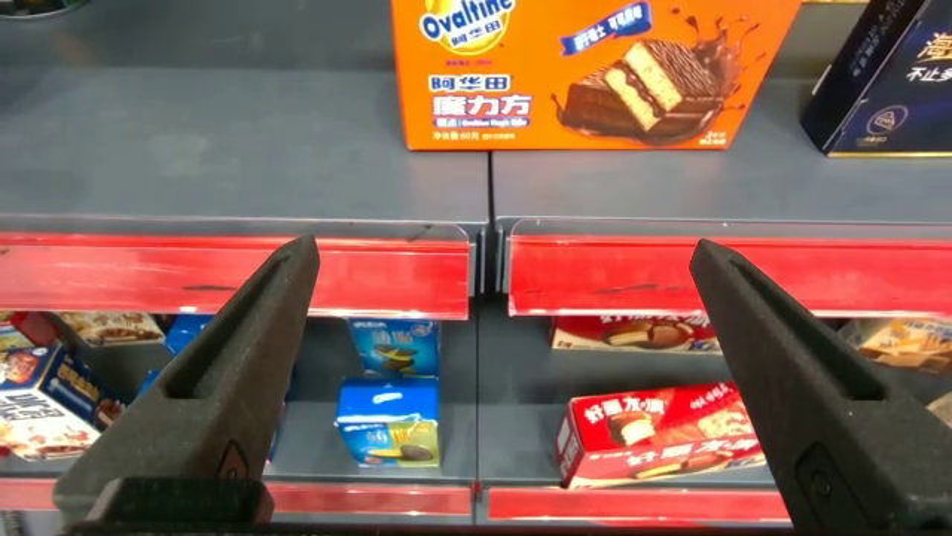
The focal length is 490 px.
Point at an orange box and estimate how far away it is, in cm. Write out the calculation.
Pixel: (530, 73)
Endpoints: (399, 75), (763, 75)
Apparent size = 763 - 399 = 364 px
True size ≈ 17.9 cm
Depth = focal length × true size / apparent size = 490 × 17.9 / 364 = 24.1 cm
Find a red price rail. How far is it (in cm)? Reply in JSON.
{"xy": [67, 273], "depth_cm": 23.4}
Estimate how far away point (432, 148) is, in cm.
26.7
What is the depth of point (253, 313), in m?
0.092
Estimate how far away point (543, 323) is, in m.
0.670
